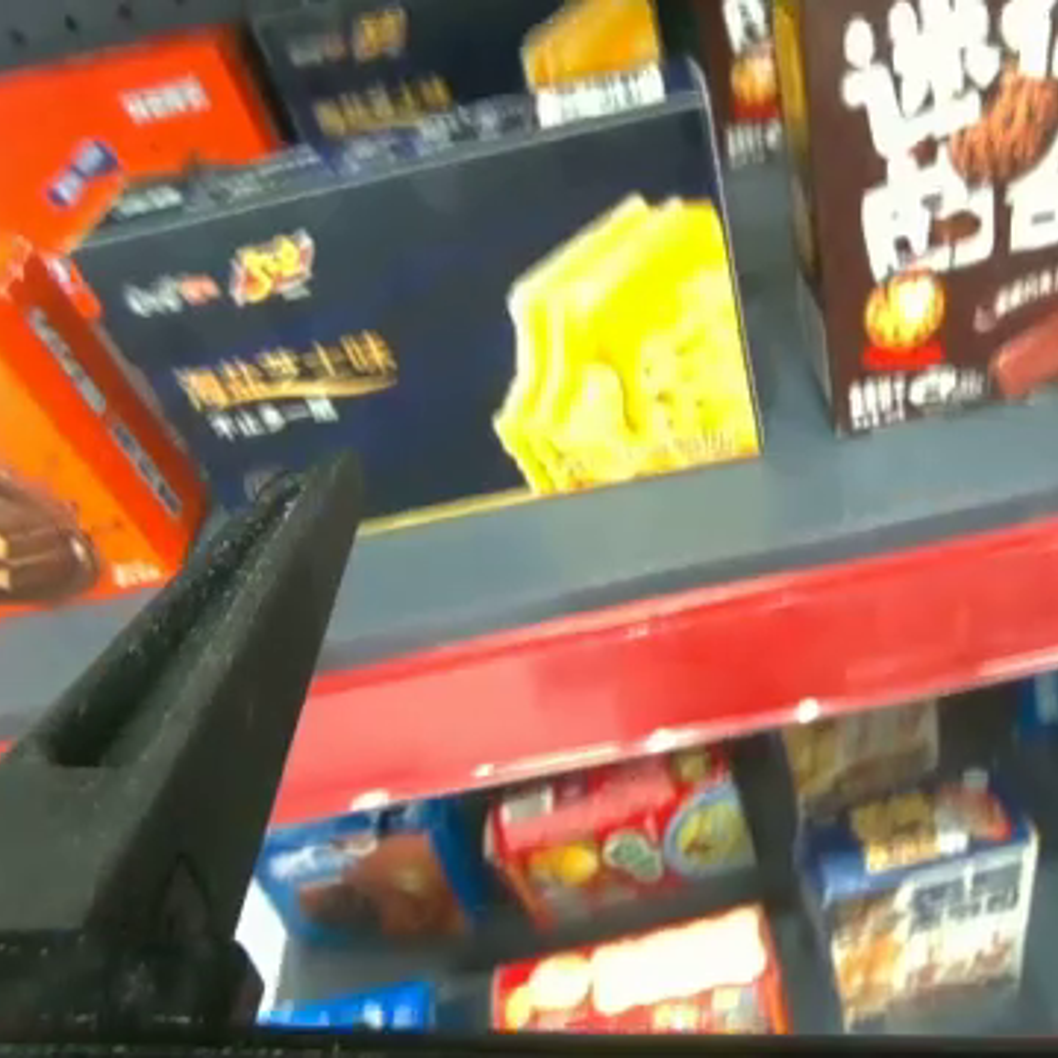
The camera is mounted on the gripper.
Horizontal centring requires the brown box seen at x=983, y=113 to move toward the left.
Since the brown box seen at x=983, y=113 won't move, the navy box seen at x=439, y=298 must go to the right in the image to meet it.
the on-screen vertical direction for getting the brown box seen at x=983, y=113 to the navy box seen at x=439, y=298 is down
